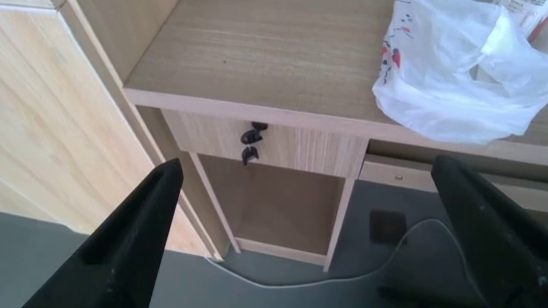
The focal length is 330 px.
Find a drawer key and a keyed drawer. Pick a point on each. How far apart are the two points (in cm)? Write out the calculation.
Drawer key: at (250, 137), depth ≈ 40.5 cm
Keyed drawer: at (313, 151), depth ≈ 43.6 cm
Gap in the image plane ≈ 8.3 cm
Depth gap = 43.6 - 40.5 = 3.1 cm
Total distance = √(gap in the image plane² + depth gap²) = √(8.3² + 3.1²) = 8.9 cm
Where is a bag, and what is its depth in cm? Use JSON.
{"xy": [453, 35], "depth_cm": 26.1}
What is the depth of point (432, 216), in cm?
100.1
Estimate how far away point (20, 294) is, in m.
0.91
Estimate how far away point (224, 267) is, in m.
0.94
